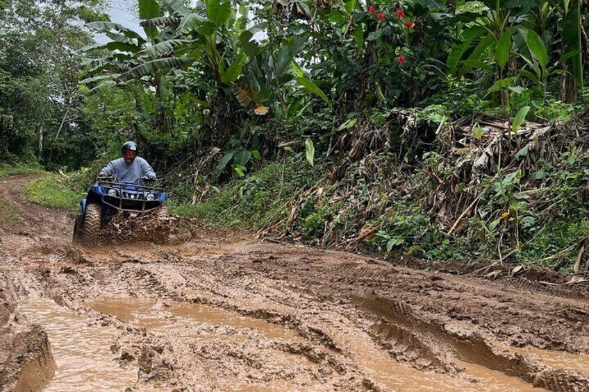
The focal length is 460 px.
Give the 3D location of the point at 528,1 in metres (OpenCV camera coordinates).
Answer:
(3.39, -2.82, 6.61)

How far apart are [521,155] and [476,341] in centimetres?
355

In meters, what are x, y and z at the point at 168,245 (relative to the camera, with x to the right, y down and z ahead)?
(-2.02, 0.79, 7.29)

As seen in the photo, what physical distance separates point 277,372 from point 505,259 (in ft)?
11.0

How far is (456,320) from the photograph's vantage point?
3.32 metres

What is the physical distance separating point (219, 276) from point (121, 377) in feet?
8.85

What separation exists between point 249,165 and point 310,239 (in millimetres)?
4810

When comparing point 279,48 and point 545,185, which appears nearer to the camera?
point 545,185

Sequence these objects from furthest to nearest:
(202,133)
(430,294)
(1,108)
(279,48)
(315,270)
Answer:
(1,108)
(202,133)
(279,48)
(315,270)
(430,294)

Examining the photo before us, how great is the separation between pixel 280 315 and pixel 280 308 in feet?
0.77

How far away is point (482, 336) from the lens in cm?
297

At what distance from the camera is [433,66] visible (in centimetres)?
840

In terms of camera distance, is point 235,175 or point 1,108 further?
point 1,108

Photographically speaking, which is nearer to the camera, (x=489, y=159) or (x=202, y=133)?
(x=489, y=159)

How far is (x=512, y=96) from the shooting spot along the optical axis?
727 cm

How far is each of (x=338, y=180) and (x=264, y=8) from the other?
199 inches

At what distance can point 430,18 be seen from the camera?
28.1ft

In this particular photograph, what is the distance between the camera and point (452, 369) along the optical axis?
8.41ft

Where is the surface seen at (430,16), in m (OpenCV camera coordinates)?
(2.54, -3.36, 8.52)

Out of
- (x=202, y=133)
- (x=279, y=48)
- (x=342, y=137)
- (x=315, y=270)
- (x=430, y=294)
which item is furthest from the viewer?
(x=202, y=133)

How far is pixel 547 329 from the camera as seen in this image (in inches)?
122

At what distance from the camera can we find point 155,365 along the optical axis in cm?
242

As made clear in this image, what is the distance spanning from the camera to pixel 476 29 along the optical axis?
7645 mm
